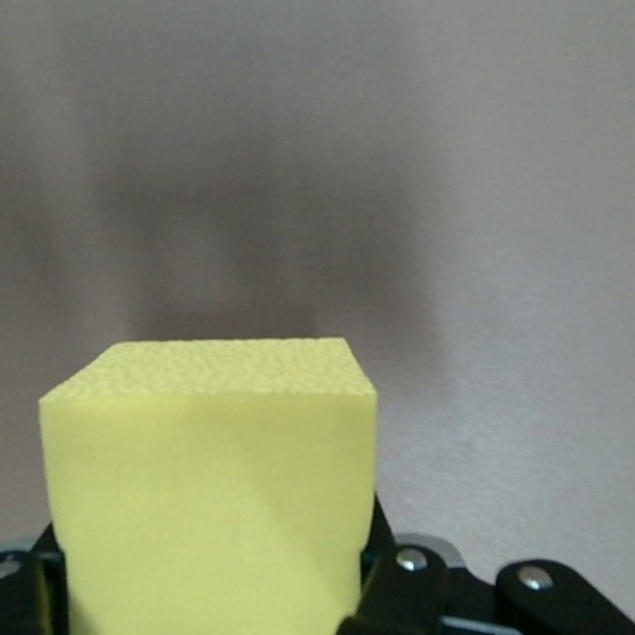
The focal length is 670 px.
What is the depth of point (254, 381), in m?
0.120
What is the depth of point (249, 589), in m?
0.114
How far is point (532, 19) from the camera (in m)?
0.225
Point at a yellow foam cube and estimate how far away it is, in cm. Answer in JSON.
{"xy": [211, 464], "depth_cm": 11.1}
